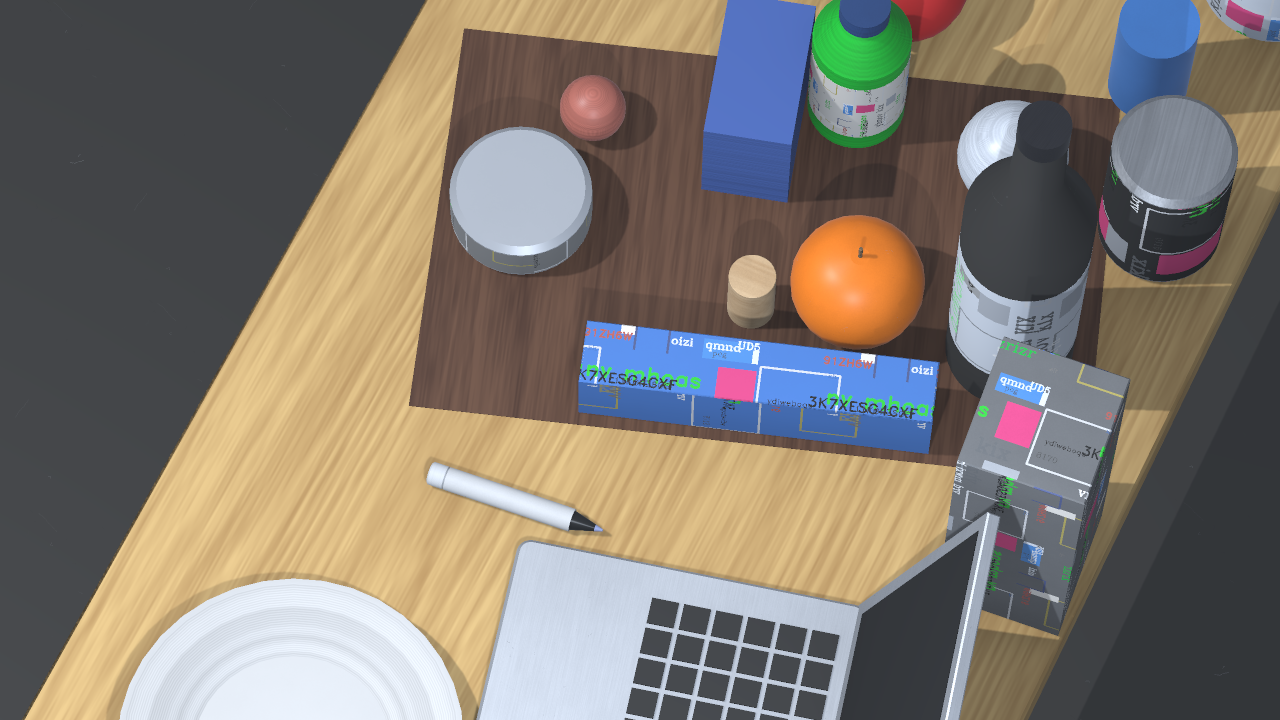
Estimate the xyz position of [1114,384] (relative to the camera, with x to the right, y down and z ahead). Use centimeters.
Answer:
(26.4, 1.4, 325.3)

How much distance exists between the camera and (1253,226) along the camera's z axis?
3.515 metres

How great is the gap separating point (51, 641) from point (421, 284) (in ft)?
3.269

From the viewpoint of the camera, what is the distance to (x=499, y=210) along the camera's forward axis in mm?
3477

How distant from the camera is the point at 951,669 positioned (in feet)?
10.519

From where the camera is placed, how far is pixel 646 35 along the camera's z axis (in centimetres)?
356.4

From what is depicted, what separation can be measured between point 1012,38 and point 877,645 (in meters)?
0.432

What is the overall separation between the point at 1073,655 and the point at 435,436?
106.7 cm

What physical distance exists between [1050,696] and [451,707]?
1109 millimetres

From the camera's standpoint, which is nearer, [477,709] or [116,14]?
[477,709]

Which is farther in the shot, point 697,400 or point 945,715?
point 697,400

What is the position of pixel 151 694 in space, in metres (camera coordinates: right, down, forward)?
(-0.281, 0.193, 3.373)

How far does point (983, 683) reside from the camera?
3.396 meters

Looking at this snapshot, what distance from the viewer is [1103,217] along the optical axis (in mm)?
3480

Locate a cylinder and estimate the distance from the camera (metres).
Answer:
(1153, 51), 3.469 metres

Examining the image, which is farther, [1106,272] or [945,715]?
[1106,272]

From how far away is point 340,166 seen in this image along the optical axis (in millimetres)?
3527

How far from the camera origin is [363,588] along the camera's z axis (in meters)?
3.417
